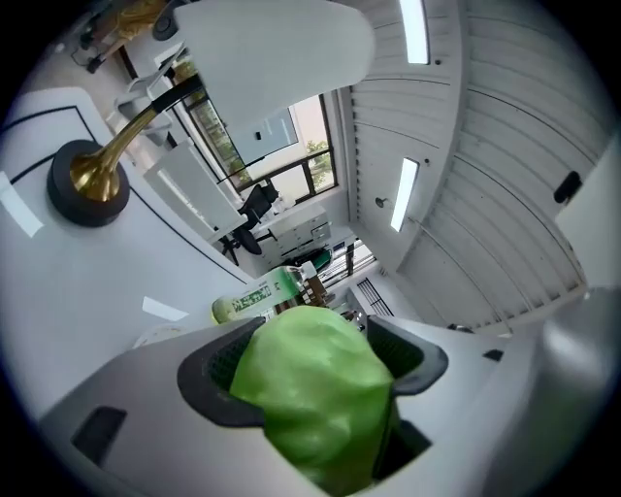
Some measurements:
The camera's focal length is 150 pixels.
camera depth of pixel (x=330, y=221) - 3.96 meters
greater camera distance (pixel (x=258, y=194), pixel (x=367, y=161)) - pixel (x=367, y=161)
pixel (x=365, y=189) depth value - 3.09 meters
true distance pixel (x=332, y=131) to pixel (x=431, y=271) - 3.27 meters
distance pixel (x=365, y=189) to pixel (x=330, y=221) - 1.27 meters
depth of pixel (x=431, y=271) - 2.25 meters
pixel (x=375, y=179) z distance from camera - 2.56 meters
